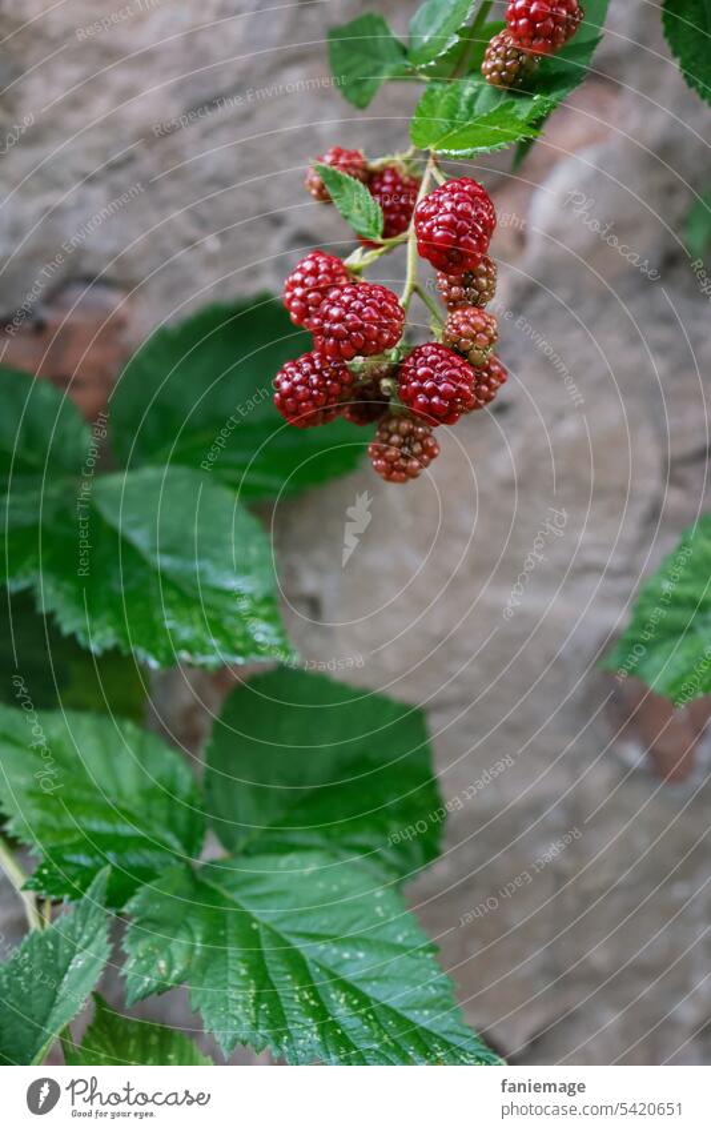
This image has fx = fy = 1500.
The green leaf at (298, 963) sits 34.3 centimeters from the camera.
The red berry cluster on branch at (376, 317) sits 27.8 centimeters from the camera.
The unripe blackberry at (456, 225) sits 28.0 centimeters from the camera.
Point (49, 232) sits 43.0 centimeters from the camera.
